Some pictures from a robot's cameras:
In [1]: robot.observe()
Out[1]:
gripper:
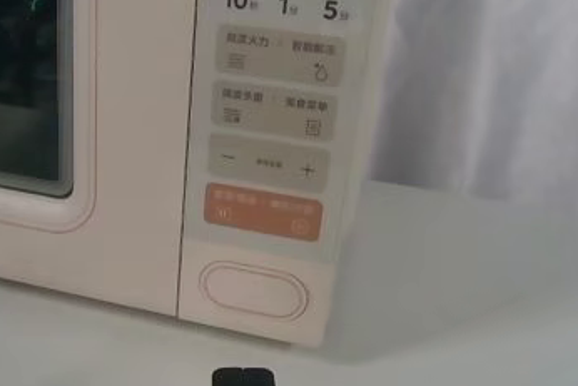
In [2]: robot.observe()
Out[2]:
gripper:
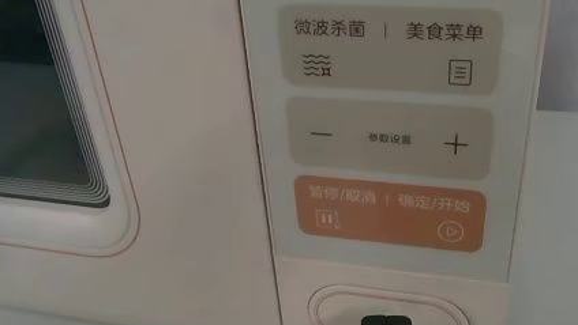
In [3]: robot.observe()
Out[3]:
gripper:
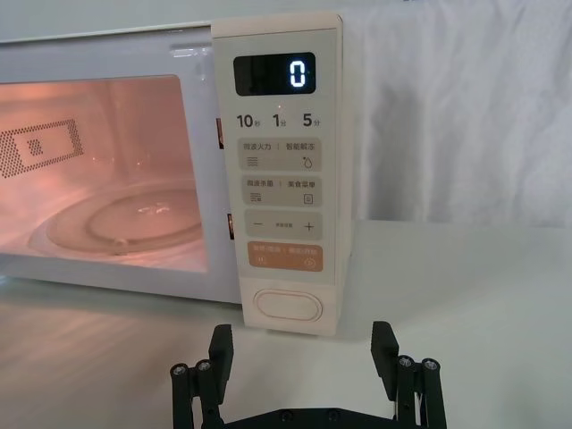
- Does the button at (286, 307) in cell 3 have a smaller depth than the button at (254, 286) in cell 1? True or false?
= True
